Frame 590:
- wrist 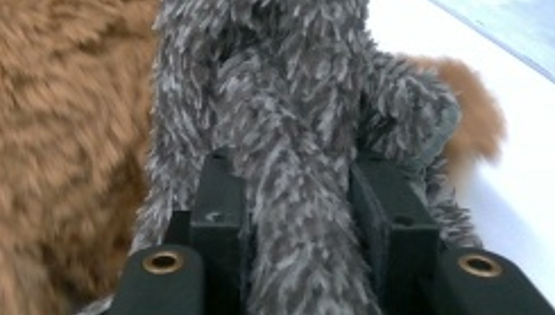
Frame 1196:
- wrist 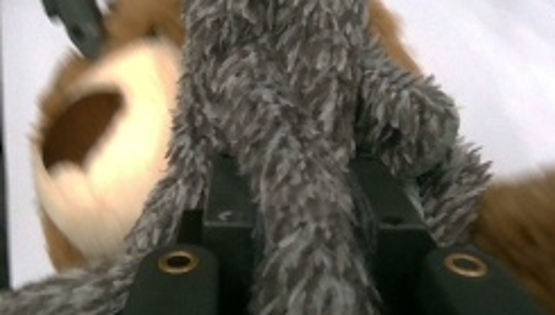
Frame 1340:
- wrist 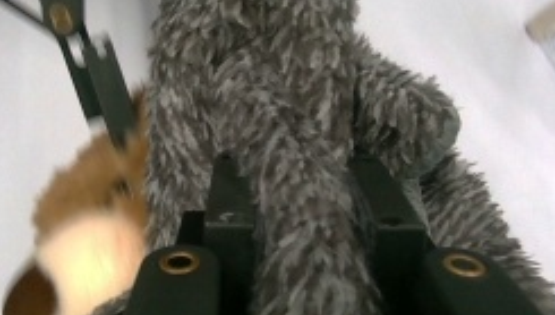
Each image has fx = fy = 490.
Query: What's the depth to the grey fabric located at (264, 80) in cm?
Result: 9.4 centimetres
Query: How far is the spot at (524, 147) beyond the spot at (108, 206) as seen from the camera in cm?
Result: 14.2 centimetres
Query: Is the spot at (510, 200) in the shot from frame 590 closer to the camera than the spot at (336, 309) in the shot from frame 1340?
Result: no
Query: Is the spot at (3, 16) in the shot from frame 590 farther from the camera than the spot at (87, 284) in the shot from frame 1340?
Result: yes
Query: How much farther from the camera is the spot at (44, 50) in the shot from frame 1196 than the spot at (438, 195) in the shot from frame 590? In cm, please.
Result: 13.9 centimetres
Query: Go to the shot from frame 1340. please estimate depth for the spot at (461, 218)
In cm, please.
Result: 10.0 centimetres
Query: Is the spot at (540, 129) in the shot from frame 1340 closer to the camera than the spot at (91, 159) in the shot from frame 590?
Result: no
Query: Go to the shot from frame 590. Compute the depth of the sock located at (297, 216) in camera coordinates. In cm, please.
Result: 7.7 centimetres
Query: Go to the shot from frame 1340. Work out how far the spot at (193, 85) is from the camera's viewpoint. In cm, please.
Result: 9.8 centimetres
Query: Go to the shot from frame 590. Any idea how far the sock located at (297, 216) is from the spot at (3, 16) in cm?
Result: 11.5 centimetres
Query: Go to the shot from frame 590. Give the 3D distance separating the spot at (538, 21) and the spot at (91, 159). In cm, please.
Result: 24.4 centimetres
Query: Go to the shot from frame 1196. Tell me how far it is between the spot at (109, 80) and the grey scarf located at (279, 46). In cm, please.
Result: 6.4 centimetres
